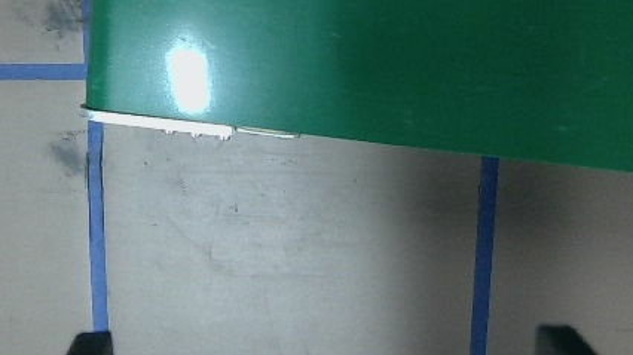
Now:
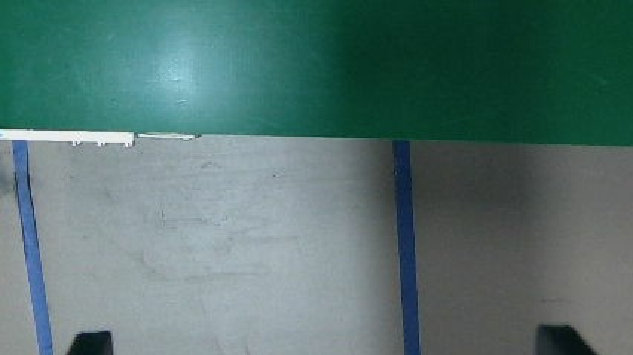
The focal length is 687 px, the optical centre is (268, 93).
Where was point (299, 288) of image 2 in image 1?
[367, 296]
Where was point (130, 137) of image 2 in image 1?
[227, 131]
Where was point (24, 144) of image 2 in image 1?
[100, 125]
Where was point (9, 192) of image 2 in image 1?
[80, 172]
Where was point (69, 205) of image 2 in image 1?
[139, 191]
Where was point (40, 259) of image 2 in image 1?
[104, 243]
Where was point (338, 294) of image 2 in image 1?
[406, 305]
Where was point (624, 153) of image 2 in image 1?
out of view
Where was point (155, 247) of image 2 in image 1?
[224, 241]
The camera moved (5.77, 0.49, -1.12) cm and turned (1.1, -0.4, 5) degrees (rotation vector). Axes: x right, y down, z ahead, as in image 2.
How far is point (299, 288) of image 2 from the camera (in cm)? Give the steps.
Same point in image 1: (367, 296)
Lens distortion: small
With the camera's turn undone = (367, 296) rotated by (-1.1, 0.4, -5) degrees = (391, 301)
Shift in x = 391 - 299 = 92 px
Pixels from centre = 391 - 268 = 123 px
Depth = (focal length * move right - pixels from centre * move ahead) / shift = (687 * 5.77 - 123 * (-1.12)) / 92 = (3963.99 - (-137.76)) / 92 = 4101.75 / 92 = 44.6 cm
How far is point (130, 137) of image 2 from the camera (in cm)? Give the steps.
Same point in image 1: (227, 131)
Lens distortion: small
With the camera's turn undone = (227, 131) rotated by (-1.1, 0.4, -5) degrees = (236, 147)
Shift in x = 236 - 130 = 106 px
Pixels from centre = 236 - 268 = -32 px
Depth = (focal length * move right - pixels from centre * move ahead) / shift = (687 * 5.77 - (-32) * (-1.12)) / 106 = (3963.99 - 35.84) / 106 = 3928.15 / 106 = 37.1 cm
